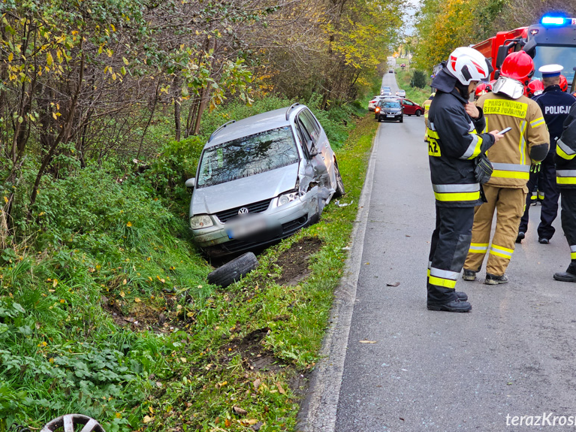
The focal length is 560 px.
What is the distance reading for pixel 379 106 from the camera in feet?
112

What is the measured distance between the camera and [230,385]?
3944 millimetres

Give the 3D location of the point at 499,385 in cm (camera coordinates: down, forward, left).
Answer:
(111, 365, -138)

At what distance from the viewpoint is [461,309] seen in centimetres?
489

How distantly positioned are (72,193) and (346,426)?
478cm

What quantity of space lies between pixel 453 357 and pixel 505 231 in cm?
190

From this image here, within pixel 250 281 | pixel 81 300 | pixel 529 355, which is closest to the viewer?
pixel 529 355

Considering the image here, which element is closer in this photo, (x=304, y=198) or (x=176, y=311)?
(x=176, y=311)

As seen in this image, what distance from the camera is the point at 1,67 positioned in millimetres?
6757

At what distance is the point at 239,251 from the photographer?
7.72m

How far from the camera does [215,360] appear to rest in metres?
4.48

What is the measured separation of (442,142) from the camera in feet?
15.1

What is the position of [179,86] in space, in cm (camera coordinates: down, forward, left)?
(-241, 1052, 202)

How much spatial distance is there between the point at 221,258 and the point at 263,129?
86.5 inches

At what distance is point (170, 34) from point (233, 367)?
609 cm

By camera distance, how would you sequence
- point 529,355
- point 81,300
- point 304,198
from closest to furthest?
point 529,355, point 81,300, point 304,198

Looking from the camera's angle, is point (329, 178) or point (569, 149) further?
point (329, 178)

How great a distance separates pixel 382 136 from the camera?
2436 cm

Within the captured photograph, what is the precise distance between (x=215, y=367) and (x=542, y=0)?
80.2ft

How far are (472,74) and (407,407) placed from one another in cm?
263

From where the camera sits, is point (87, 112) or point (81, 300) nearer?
point (81, 300)

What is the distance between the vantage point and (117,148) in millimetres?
9786

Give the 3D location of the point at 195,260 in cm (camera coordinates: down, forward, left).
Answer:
(62, 785, 129)
